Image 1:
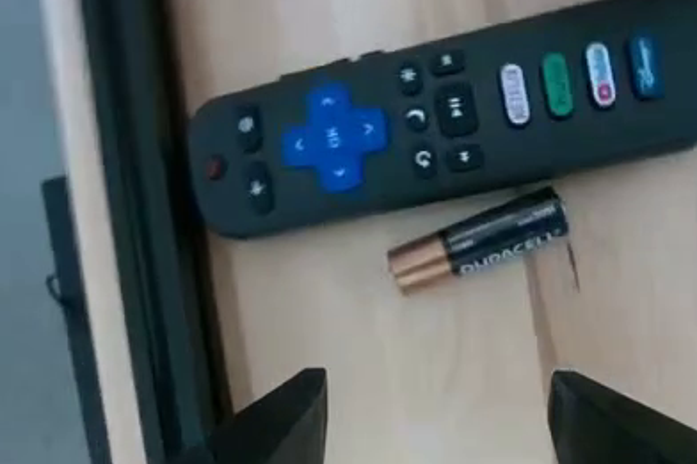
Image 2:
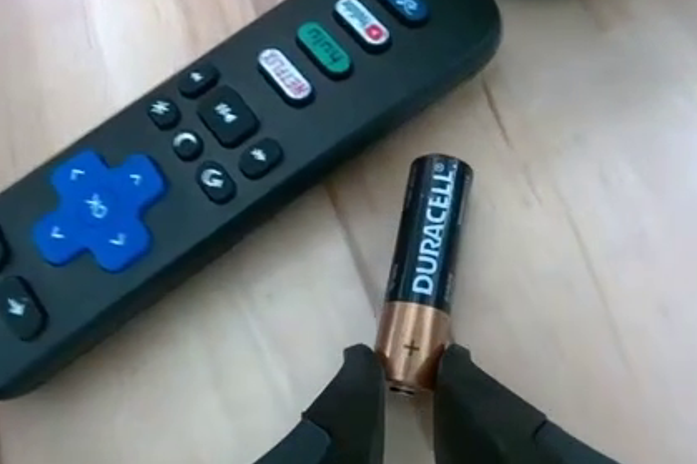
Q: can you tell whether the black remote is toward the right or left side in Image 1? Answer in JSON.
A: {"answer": "right"}
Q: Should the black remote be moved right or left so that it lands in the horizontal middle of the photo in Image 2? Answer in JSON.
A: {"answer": "right"}
